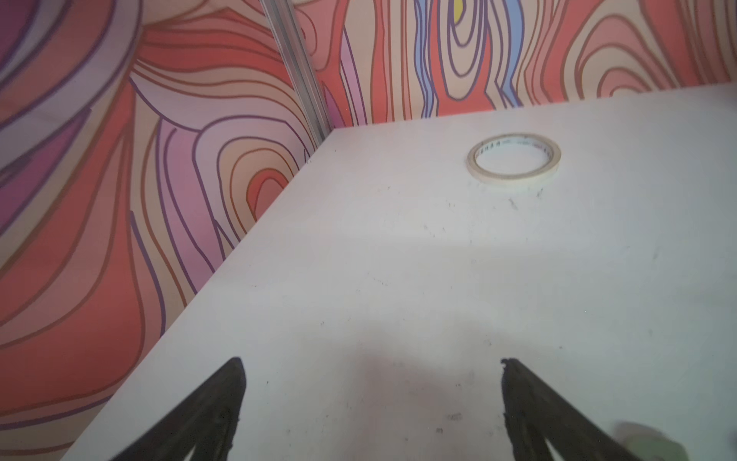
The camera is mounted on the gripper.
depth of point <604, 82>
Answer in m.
0.349m
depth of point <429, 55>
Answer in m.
0.394m
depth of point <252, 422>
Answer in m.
0.173m
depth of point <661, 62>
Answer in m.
0.319m
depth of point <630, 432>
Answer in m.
0.126m
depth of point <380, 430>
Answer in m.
0.152m
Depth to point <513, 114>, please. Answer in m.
0.363m
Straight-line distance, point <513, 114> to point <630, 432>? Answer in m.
0.348m
